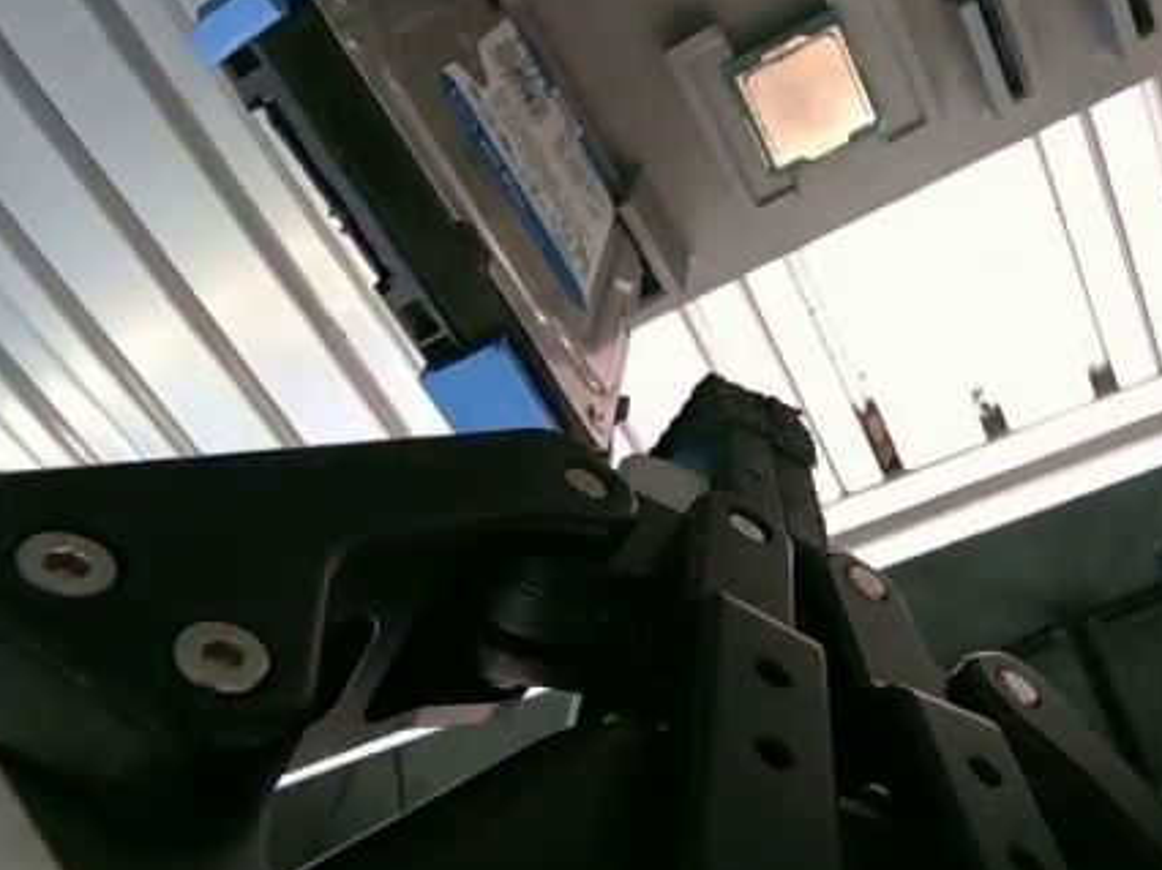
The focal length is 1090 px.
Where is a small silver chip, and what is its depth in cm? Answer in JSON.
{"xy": [803, 91], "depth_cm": 31.5}
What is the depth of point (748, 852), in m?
0.075
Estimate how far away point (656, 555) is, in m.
0.121
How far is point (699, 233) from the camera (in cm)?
35.1
